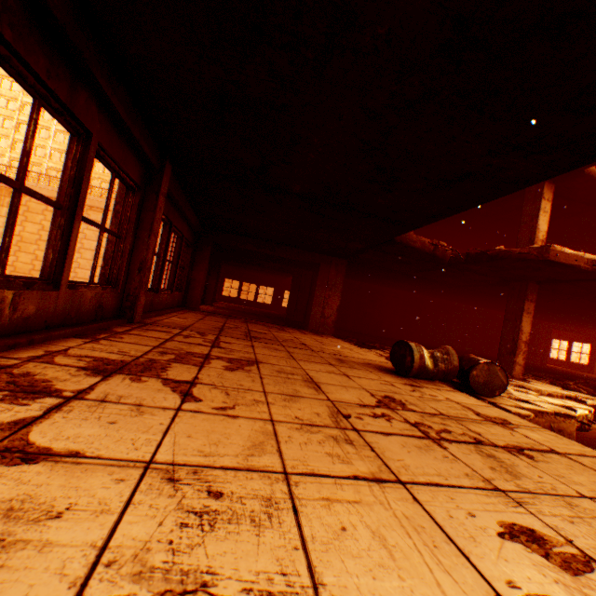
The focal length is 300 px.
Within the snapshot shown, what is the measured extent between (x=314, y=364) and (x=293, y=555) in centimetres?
313

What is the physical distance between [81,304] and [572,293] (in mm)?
12034

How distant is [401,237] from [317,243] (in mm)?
2562

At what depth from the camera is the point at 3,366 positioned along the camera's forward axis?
1882 millimetres

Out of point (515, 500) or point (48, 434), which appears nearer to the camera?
point (48, 434)

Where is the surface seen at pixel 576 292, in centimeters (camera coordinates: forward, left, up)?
(882, -826, 15)

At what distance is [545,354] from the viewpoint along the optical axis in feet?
59.7

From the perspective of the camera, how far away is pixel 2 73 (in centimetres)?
4609

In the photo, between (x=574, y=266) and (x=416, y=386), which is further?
(x=574, y=266)

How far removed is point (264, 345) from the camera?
15.7ft

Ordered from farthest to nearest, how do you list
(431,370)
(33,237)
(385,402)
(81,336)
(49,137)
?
(49,137), (33,237), (431,370), (81,336), (385,402)

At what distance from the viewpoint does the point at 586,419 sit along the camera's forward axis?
16.6 ft

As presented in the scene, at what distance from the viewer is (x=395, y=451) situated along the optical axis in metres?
1.73

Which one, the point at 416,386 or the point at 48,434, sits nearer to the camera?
the point at 48,434

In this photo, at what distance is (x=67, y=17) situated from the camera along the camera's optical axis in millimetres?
2141

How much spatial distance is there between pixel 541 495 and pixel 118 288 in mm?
4920

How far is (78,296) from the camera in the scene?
3.25 metres

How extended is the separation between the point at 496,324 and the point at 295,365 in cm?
1814

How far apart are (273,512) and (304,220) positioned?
243 inches

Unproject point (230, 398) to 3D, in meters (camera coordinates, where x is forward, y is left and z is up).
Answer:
(2.09, 0.47, -0.70)

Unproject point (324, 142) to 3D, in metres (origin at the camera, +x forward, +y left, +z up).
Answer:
(3.47, -0.31, 1.81)

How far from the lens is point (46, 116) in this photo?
47438mm

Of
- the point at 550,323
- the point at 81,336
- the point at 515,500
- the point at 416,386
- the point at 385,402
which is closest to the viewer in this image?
the point at 515,500
